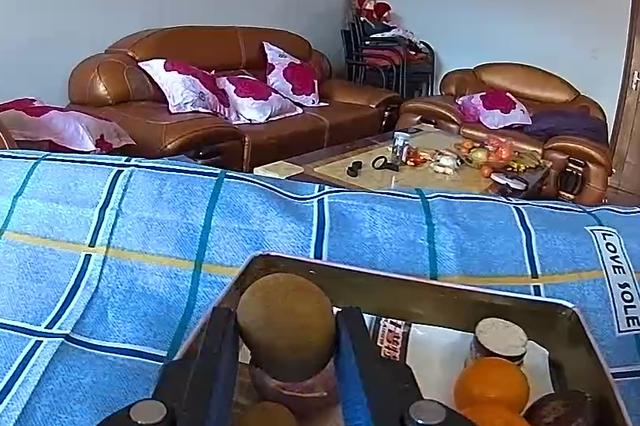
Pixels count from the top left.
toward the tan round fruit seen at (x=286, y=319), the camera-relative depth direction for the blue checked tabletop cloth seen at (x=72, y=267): closer
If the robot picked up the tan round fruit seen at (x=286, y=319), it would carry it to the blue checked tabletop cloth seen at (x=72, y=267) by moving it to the left in the frame.
